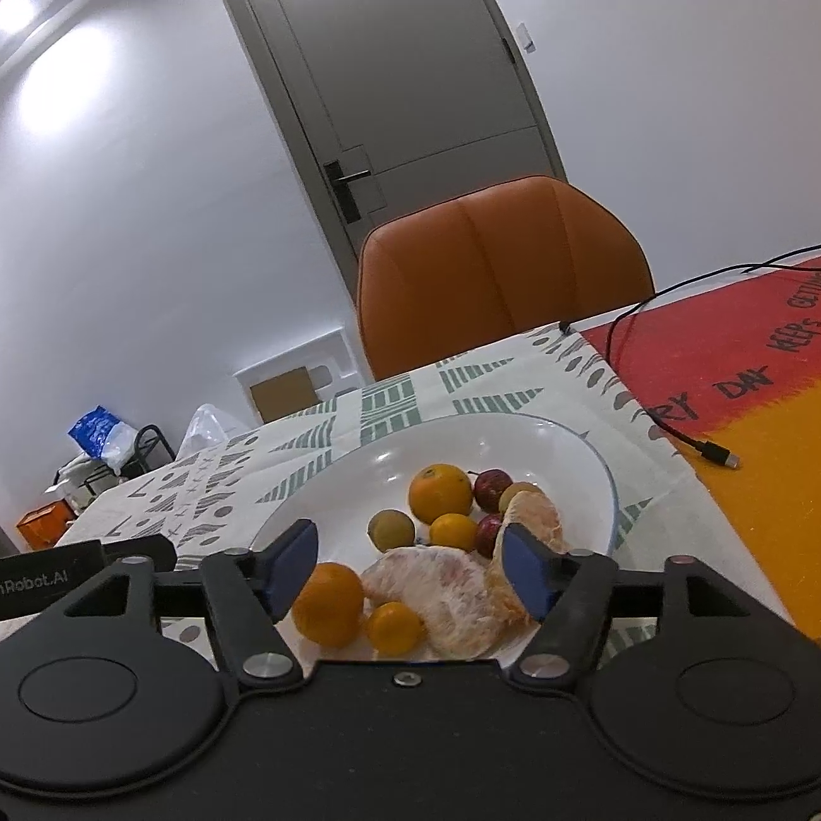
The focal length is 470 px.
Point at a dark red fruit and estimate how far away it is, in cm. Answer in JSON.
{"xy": [490, 483], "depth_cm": 26.6}
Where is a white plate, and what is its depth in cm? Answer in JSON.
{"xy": [539, 451], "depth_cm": 26.6}
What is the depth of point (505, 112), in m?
1.406
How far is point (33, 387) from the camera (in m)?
1.761
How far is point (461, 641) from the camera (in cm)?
18.9
